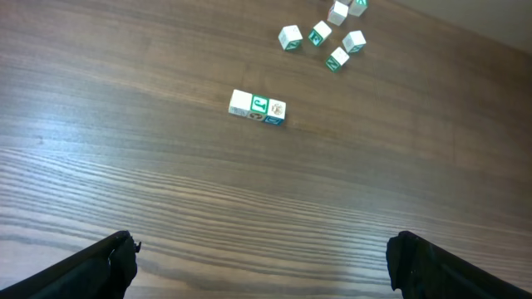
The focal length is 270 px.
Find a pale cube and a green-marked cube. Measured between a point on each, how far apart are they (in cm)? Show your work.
Pale cube: at (291, 37), depth ≈ 49.7 cm
Green-marked cube: at (320, 32), depth ≈ 52.2 cm
Gap in the image plane ≈ 6.2 cm
Depth gap = 52.2 − 49.7 = 2.5 cm
Distance = √(gap in the image plane² + depth gap²) = √(6.2² + 2.5²) = 6.7 cm
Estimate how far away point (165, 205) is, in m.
0.388
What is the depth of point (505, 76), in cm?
70.3
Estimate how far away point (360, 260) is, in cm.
45.0
